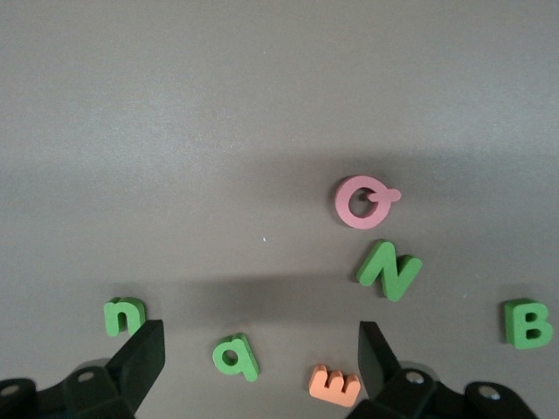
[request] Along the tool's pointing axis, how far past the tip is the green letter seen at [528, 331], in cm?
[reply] Around 5.8 centimetres.
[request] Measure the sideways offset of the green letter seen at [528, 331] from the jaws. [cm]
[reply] Right by 17.5 centimetres.
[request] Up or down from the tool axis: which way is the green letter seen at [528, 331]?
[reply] Down.
